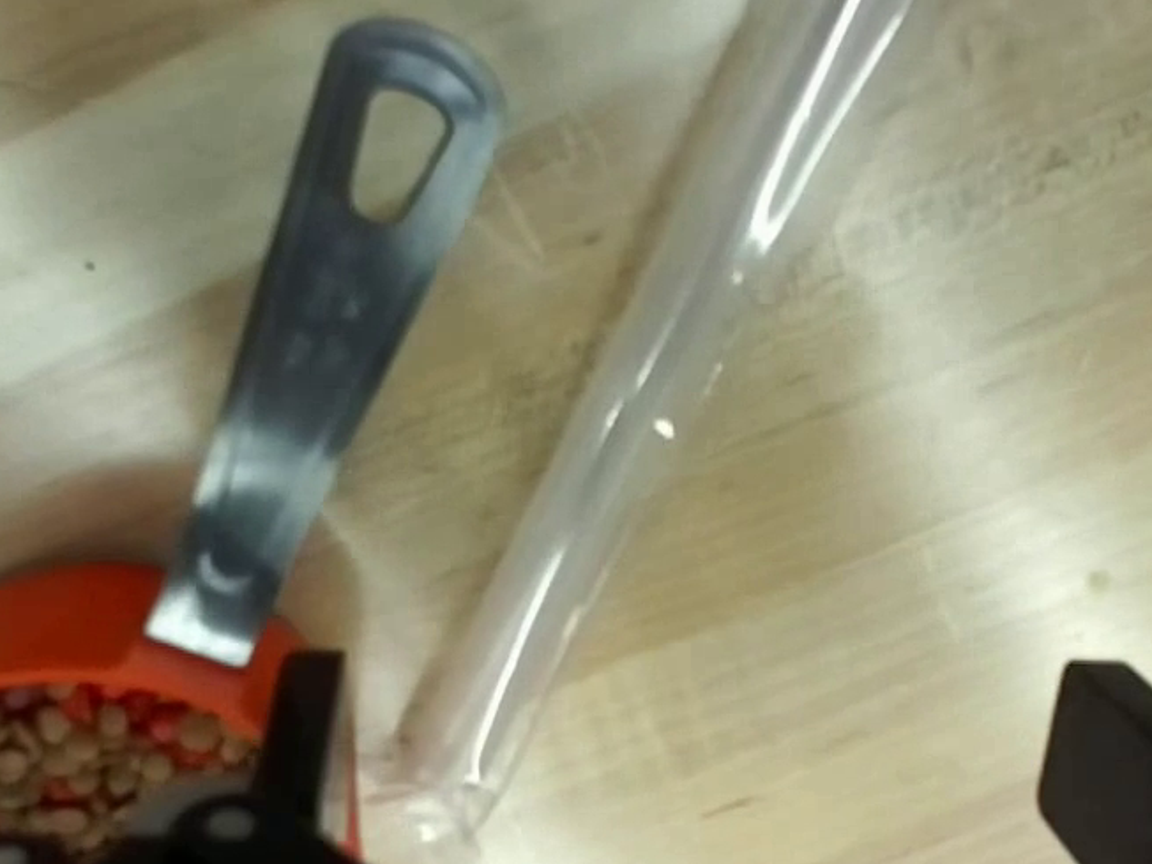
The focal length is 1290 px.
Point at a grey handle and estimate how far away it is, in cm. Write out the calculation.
Location: (350, 265)
Edge pixels: (235, 665), (434, 31)
Span in pixels = sqrt((434 - 235)^2 + (665 - 31)^2) = 664 px
Actual span: about 8.2 cm
Distance from the camera = focal length * actual span / span in pixels = 1290 * 8.2 / 664 = 15.9 cm
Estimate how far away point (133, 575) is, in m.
0.18
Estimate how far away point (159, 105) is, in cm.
16.2
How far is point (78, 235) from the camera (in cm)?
16.8
